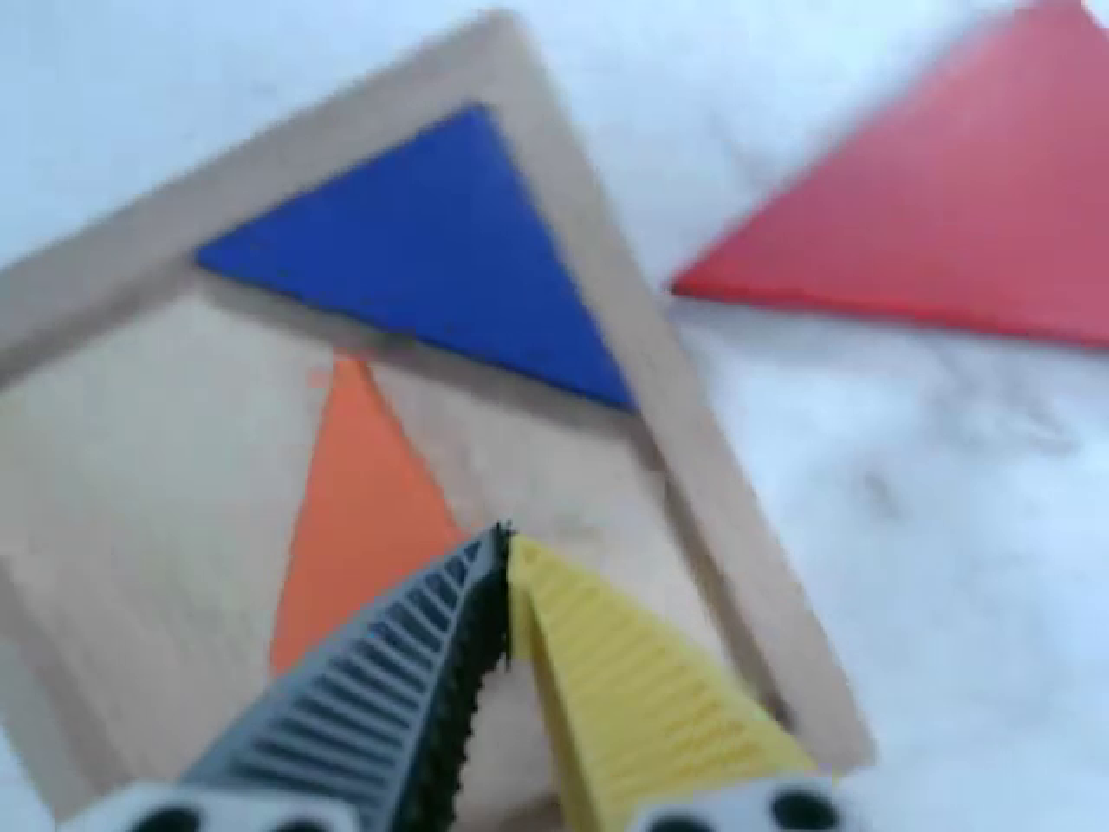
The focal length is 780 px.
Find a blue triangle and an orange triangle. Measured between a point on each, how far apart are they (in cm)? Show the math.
Blue triangle: at (425, 250), depth ≈ 11.3 cm
Orange triangle: at (357, 513), depth ≈ 11.9 cm
Difference across the image ≈ 4.0 cm
Depth difference = 11.9 − 11.3 = 0.6 cm
Distance = √(difference across the image² + depth difference²) = √(4.0² + 0.6²) = 4.0 cm
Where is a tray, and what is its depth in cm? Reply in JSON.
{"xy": [695, 435], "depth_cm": 11.4}
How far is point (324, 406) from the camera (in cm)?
12.2
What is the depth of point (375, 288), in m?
0.114
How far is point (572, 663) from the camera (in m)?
0.095
